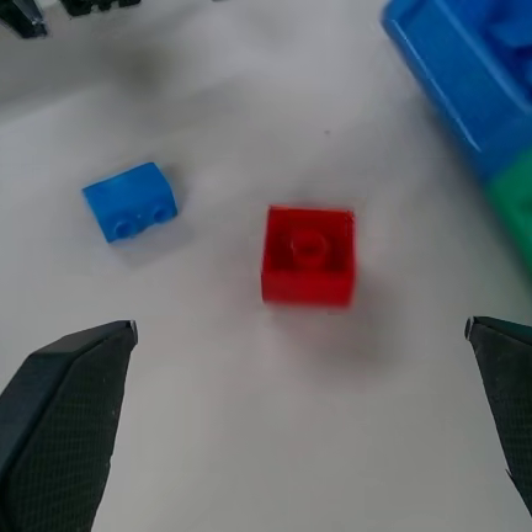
With the blue block at 133,200 as the reference, is the blue bin at 507,68 down or up on screen? Answer in JSON.
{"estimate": "up"}
Which way across the photo must the blue bin at 507,68 be dragged so that it reaches the blue block at 133,200? Answer right or left. Answer in JSON.
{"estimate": "left"}
Is the blue block at 133,200 too wide to fit in a gripper that opens to 1.3 cm? Answer in JSON.
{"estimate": true}
